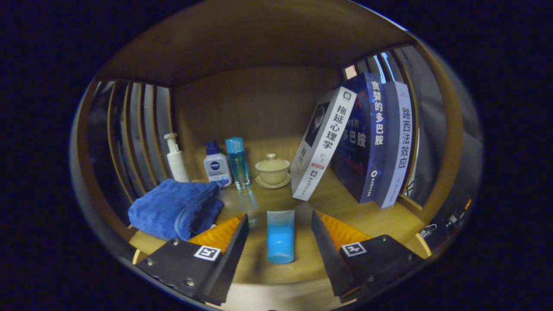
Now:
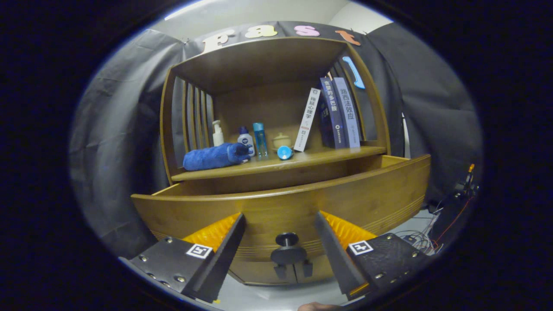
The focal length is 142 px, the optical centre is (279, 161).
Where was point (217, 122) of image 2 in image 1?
[171, 137]
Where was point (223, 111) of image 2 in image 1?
[185, 109]
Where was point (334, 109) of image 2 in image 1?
[379, 141]
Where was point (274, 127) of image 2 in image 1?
[260, 139]
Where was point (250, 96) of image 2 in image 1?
[226, 86]
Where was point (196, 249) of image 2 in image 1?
on the gripper
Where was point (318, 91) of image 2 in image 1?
[352, 96]
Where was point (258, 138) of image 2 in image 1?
[235, 165]
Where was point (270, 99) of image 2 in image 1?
[258, 93]
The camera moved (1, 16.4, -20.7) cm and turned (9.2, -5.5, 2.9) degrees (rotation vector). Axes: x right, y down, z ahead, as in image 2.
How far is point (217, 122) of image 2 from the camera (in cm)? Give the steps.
In image 1: (171, 137)
Lens distortion: too large to triangulate
Depth ≈ 49.9 cm
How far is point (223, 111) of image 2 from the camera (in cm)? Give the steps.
In image 1: (185, 109)
Lens distortion: too large to triangulate
Depth ≈ 58.1 cm
